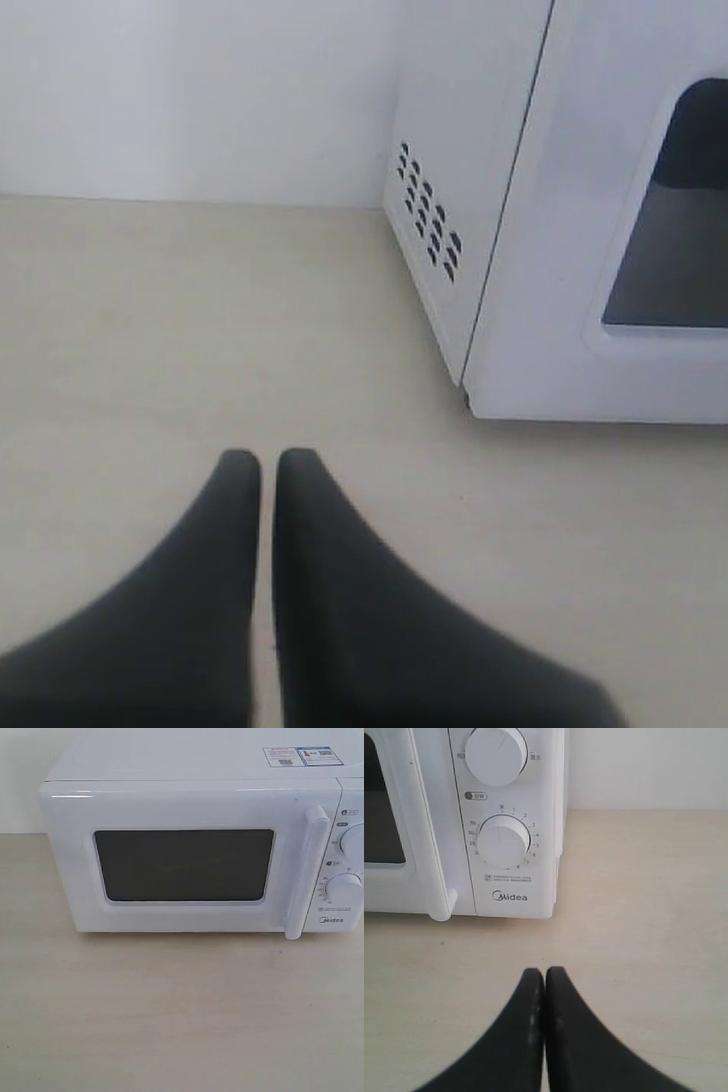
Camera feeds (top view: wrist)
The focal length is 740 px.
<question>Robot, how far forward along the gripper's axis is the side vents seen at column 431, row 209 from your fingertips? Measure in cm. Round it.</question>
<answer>39 centimeters forward.</answer>
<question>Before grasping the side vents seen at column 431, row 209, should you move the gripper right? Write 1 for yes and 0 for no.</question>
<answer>1</answer>
